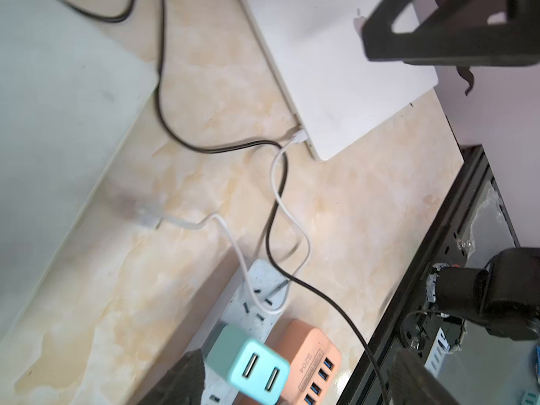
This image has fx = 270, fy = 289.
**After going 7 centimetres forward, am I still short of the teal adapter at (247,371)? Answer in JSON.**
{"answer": false}

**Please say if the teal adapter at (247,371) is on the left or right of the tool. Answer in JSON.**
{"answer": "left"}

